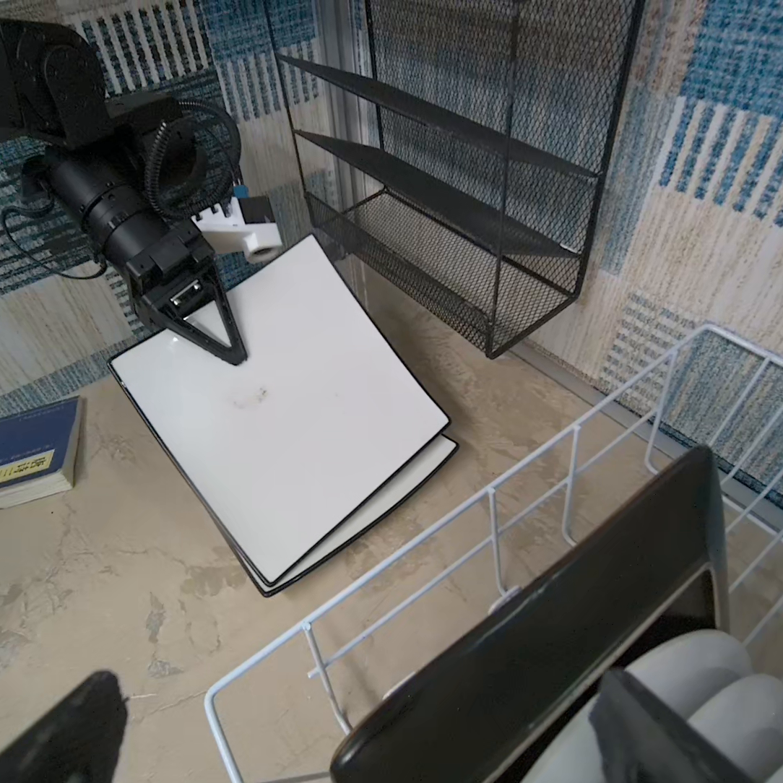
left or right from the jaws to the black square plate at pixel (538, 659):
right
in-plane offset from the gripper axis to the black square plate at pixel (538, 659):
right: 6.4cm, down: 5.7cm
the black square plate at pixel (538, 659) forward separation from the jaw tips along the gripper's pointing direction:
5.6cm
